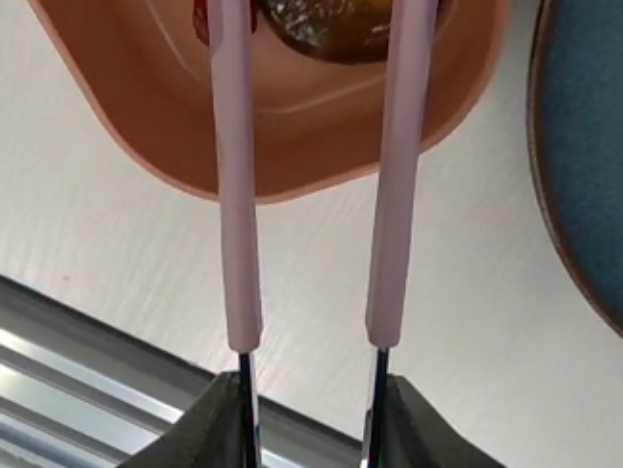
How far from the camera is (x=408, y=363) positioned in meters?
0.270

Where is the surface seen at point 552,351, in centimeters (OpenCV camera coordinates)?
(8.3, 4.1, 25.6)

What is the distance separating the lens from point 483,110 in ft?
0.711

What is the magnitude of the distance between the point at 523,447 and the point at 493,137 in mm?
129

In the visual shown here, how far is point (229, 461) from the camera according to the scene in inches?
4.33

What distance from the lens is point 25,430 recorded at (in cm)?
32.3

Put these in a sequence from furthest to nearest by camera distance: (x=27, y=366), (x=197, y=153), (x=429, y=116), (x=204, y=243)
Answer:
(x=27, y=366) > (x=204, y=243) > (x=197, y=153) > (x=429, y=116)

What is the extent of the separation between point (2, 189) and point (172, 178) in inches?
3.74

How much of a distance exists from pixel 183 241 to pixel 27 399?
4.53 inches

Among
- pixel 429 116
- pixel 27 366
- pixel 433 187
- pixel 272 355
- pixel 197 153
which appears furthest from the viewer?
pixel 27 366

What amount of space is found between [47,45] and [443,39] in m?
0.117

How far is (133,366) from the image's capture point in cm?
29.5

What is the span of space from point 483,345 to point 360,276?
0.166ft

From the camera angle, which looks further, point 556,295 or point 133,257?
point 133,257

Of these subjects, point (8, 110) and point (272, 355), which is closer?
point (8, 110)

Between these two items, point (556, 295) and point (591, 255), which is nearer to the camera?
point (591, 255)

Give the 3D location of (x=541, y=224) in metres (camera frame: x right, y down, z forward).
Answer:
(0.071, -0.003, 0.232)

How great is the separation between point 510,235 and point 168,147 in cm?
10.9

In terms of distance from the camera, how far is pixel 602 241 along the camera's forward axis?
20.4cm

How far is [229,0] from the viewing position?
0.388 ft

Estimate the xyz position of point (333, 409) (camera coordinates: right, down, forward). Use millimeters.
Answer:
(9, 68, 288)

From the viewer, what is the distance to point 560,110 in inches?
7.31

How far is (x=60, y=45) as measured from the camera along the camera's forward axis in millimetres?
182
